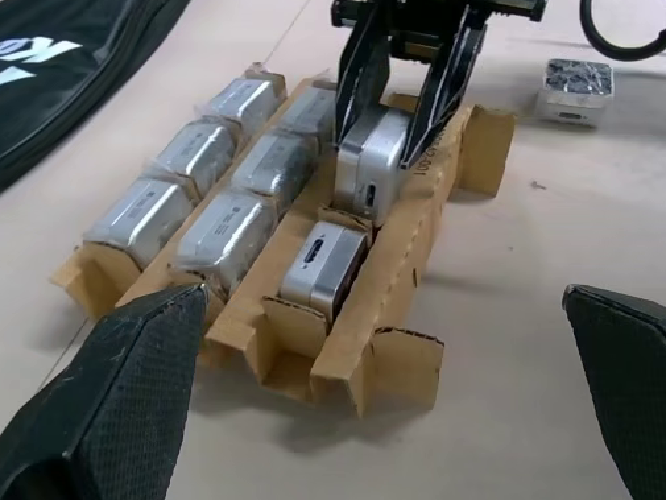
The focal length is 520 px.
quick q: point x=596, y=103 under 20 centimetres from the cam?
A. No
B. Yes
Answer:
A
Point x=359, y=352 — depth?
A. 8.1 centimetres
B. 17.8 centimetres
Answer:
B
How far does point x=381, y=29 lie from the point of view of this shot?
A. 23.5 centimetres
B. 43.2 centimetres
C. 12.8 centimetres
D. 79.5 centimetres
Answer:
A
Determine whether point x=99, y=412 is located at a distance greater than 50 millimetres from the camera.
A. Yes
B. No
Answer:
A
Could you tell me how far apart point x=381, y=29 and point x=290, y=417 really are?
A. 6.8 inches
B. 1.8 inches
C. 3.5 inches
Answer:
A
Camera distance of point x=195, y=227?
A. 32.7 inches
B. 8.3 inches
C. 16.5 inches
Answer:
B
